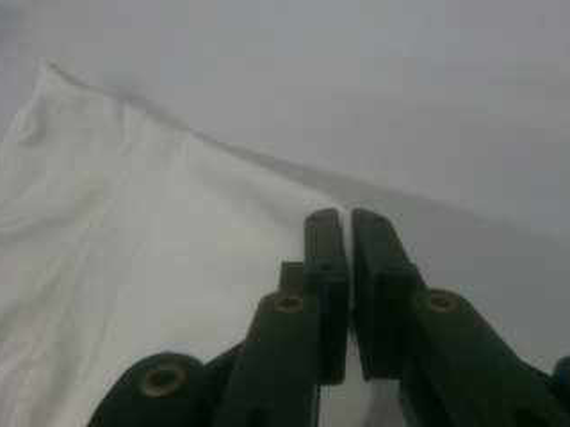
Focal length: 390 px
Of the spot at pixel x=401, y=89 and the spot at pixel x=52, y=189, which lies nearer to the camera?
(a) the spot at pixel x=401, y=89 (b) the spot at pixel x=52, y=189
a
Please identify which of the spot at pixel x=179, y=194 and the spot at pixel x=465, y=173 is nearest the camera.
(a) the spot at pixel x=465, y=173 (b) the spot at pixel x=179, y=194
a
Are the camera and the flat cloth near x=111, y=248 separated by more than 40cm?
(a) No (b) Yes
a
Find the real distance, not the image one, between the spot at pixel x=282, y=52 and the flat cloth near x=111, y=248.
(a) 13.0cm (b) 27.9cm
a
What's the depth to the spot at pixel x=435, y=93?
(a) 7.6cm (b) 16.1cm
b
